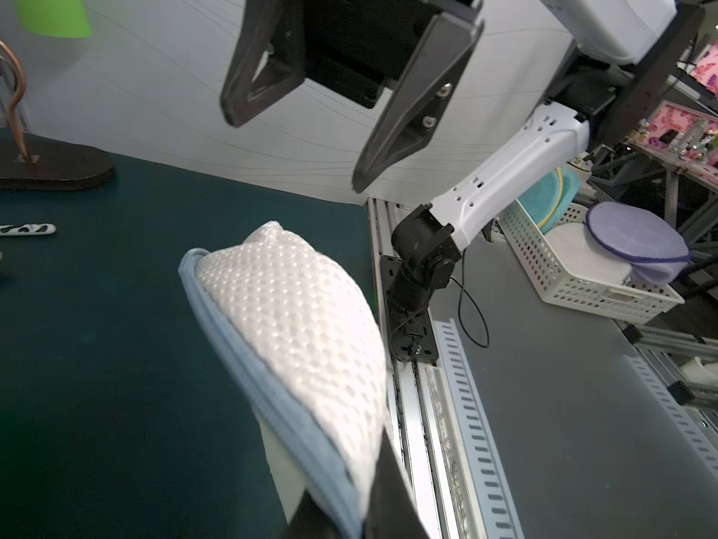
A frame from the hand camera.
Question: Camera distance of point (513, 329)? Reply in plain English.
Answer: 520mm from the camera.

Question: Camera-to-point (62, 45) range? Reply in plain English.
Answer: Roughly 514mm from the viewpoint.

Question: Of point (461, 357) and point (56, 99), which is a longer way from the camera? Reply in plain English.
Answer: Point (56, 99), I'd say.

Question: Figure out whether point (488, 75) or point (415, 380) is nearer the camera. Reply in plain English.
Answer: Point (415, 380) is nearer.

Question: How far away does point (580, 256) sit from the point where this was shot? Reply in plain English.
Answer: The camera is 614mm from point (580, 256).

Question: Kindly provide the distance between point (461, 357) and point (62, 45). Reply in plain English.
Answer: Around 833mm, point to point.

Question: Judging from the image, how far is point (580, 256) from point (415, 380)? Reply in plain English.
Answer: About 458mm.

